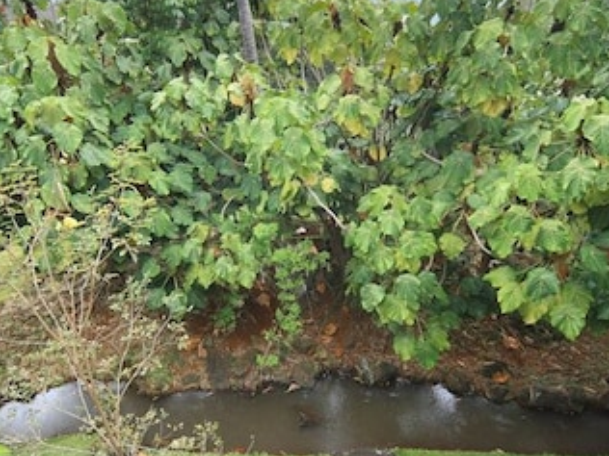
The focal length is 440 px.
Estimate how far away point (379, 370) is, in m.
3.887
